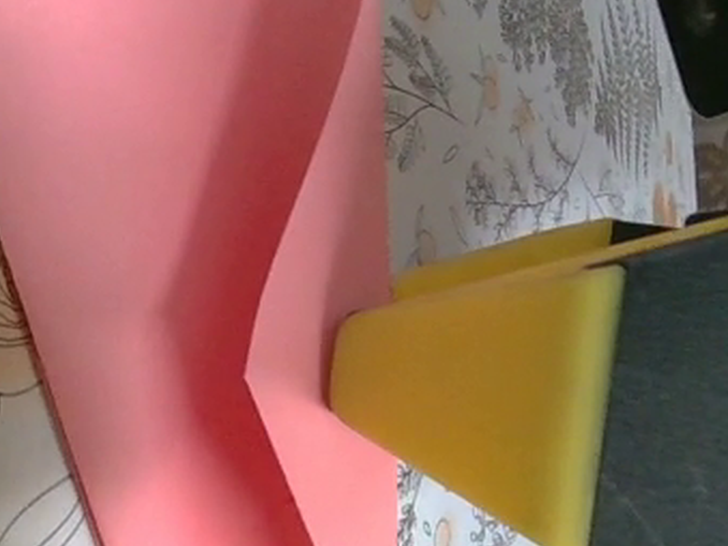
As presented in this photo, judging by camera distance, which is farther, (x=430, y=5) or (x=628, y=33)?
(x=628, y=33)

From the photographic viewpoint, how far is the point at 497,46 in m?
0.25

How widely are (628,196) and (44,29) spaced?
340 mm

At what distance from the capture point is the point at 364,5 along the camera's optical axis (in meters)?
0.14

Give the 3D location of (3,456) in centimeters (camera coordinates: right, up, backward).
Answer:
(-4.3, -2.2, -9.4)

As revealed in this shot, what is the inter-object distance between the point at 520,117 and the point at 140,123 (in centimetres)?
17.7

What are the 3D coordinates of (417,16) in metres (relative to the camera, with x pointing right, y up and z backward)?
(0.012, 0.061, -0.204)

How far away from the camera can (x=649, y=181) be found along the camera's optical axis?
1.475 ft

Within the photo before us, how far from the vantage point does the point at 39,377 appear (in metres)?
0.10

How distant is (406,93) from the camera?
0.644 feet

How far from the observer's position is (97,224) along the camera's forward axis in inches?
4.20

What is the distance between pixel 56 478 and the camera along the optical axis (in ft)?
0.33

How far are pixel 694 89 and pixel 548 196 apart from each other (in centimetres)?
11.7

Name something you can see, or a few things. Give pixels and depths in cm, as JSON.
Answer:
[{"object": "paper", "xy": [155, 190], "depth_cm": 11.5}]

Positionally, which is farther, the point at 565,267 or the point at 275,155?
the point at 275,155

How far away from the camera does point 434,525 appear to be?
200 millimetres

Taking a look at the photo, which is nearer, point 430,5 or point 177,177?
point 177,177

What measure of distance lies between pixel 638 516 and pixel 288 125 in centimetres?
7.7
